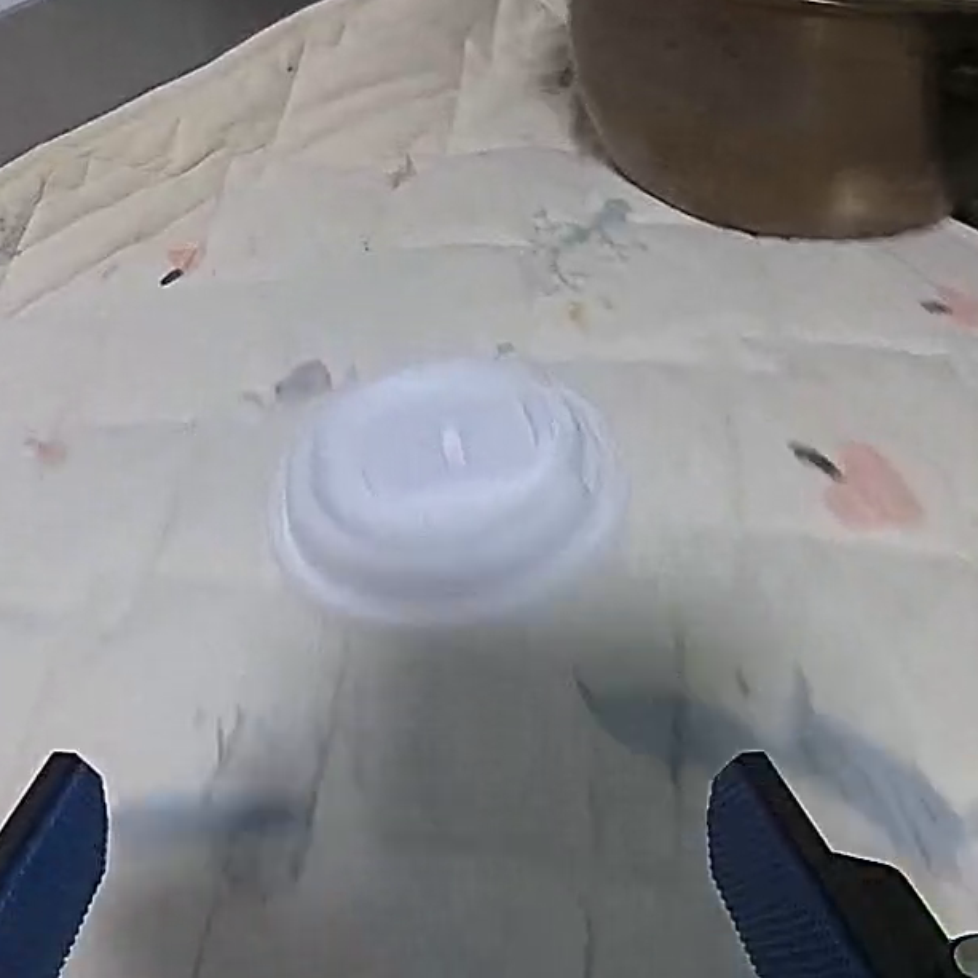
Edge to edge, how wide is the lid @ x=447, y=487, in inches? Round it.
roughly 4 inches
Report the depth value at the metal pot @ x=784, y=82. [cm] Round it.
roughly 27 centimeters
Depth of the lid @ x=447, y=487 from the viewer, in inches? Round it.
roughly 10 inches
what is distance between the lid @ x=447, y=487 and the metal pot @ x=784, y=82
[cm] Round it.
roughly 17 centimeters
